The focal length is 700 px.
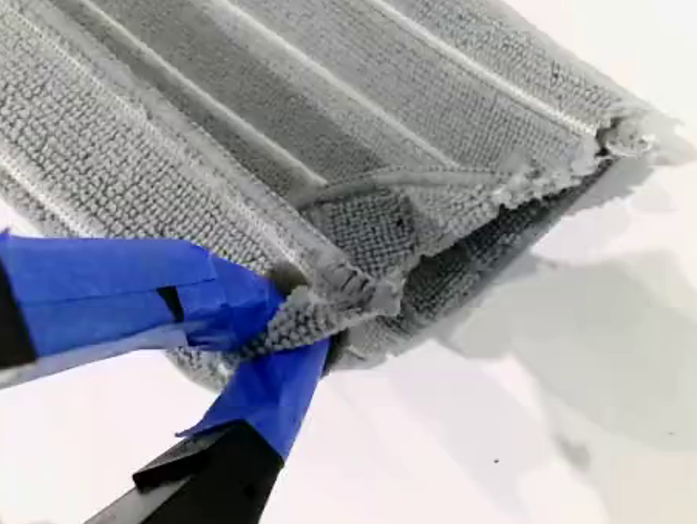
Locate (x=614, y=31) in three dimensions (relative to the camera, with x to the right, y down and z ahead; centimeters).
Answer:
(6.4, -5.5, 16.6)

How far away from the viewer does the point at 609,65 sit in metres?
0.169

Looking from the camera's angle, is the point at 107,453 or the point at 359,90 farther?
the point at 107,453

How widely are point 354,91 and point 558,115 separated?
5.3 centimetres

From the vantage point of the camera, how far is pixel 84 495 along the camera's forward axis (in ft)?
1.111

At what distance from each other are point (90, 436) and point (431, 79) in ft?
0.804

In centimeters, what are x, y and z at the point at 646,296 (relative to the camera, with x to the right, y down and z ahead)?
(7.6, 0.9, 17.6)

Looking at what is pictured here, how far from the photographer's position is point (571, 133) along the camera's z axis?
169 mm

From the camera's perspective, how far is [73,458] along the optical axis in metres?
0.338

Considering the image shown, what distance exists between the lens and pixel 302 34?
0.188 m

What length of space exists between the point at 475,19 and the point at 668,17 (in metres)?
0.046

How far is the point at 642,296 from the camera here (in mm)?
177

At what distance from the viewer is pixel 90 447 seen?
33.3 centimetres

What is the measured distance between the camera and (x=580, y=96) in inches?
6.67

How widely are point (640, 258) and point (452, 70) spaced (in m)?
0.068

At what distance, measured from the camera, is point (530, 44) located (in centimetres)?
17.4

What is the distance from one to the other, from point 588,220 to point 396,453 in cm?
9.0

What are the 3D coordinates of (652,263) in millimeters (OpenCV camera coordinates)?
(77, 0, 175)
